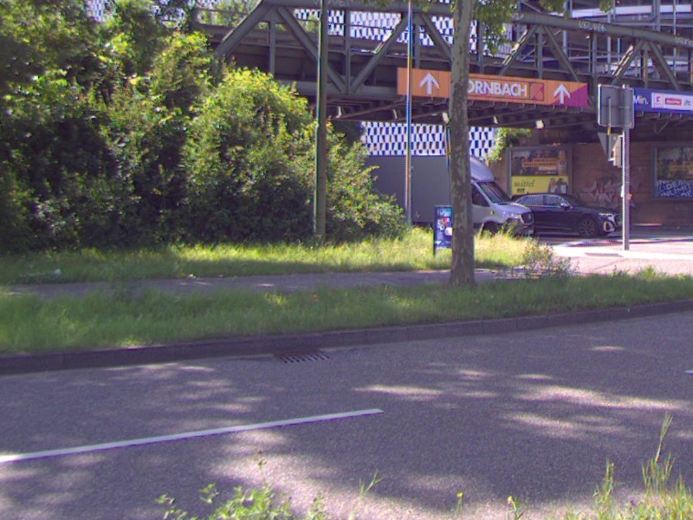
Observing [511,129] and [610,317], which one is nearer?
[610,317]

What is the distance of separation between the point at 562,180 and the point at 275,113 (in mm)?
24116

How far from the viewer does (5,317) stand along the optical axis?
10033 millimetres

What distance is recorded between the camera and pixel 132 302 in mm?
11529

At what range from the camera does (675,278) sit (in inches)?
494

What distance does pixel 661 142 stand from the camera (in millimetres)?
42673

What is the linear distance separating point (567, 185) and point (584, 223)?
1540 cm

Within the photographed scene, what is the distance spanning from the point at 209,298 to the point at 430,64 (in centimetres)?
2289

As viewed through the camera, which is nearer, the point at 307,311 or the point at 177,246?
the point at 307,311

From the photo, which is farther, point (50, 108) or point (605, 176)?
point (605, 176)

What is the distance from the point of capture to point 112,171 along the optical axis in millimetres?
21042

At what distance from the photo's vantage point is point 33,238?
19.7m

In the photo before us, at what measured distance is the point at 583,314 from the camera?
10934 millimetres

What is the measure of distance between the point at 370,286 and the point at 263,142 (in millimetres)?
10437

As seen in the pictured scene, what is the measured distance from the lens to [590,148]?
45.1 metres

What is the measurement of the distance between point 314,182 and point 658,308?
10.7 meters

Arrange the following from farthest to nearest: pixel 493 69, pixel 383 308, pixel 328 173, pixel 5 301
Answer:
1. pixel 493 69
2. pixel 328 173
3. pixel 5 301
4. pixel 383 308

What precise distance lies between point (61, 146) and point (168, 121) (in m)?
2.55

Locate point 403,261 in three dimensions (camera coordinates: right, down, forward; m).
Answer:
(1.18, 0.03, 17.34)

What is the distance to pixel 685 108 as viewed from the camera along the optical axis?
38.1 meters

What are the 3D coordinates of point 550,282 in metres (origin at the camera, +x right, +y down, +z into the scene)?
(2.85, 0.32, 11.75)

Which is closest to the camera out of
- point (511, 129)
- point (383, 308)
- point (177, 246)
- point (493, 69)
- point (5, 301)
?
point (383, 308)

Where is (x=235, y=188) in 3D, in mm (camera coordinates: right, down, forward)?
(-2618, -1682, 21103)
